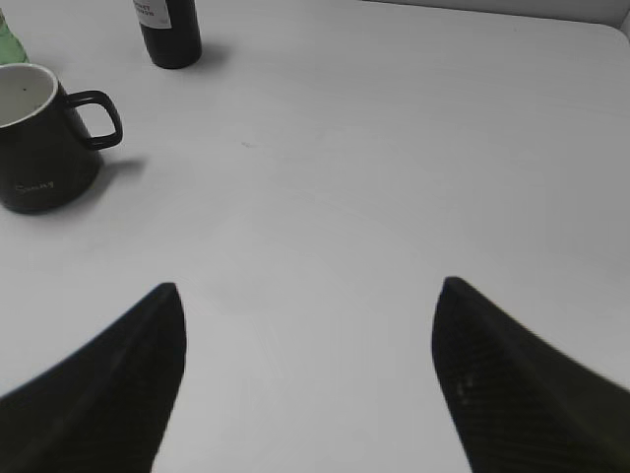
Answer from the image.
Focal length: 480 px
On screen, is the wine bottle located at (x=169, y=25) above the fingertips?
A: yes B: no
A: yes
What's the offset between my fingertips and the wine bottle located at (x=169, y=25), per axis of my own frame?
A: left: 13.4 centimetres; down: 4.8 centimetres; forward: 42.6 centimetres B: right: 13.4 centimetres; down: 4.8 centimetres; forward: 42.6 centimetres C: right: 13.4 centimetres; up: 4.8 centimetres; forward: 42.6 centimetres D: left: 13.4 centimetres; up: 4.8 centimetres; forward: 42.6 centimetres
D: left: 13.4 centimetres; up: 4.8 centimetres; forward: 42.6 centimetres
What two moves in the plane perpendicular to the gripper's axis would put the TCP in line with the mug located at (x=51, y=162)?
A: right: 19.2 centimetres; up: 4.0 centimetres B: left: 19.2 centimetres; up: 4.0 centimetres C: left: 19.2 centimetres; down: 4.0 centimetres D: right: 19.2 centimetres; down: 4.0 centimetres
C: left: 19.2 centimetres; down: 4.0 centimetres
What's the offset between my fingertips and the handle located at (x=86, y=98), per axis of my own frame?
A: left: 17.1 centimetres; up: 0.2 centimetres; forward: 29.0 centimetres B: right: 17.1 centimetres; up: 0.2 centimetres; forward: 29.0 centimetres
A: left: 17.1 centimetres; up: 0.2 centimetres; forward: 29.0 centimetres
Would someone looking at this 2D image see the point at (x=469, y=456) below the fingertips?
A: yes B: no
A: yes
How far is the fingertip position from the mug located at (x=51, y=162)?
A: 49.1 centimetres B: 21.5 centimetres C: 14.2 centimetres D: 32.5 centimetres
D: 32.5 centimetres
